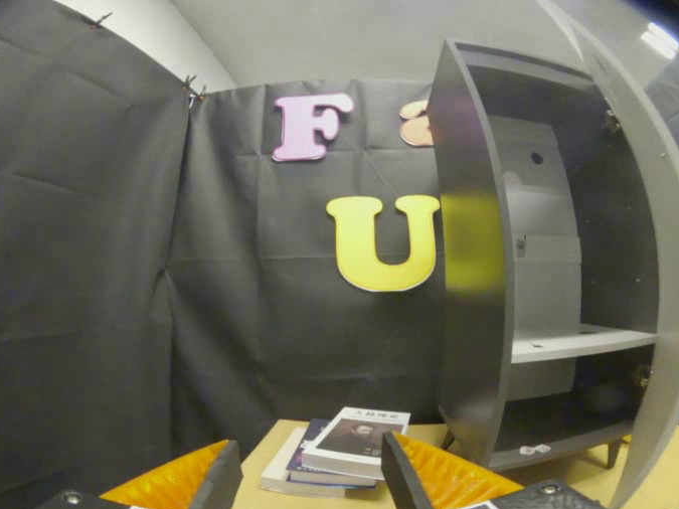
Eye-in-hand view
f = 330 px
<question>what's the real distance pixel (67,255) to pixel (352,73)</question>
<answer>257.2 cm.</answer>
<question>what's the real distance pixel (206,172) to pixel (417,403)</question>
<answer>110.8 cm.</answer>
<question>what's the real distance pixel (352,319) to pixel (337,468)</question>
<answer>52.1 cm.</answer>
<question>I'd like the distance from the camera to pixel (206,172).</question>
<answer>100.3 cm.</answer>
